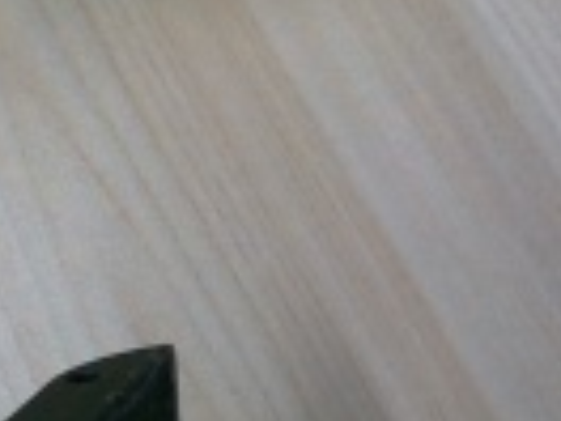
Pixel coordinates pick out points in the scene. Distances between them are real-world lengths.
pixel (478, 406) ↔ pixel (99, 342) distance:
58 millimeters
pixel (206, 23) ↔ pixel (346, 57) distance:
24 millimeters
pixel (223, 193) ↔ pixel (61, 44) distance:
38 millimeters
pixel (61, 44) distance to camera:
164 millimeters
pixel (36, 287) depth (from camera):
151 millimeters
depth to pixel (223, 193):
151 millimeters
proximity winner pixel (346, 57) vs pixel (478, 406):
pixel (478, 406)
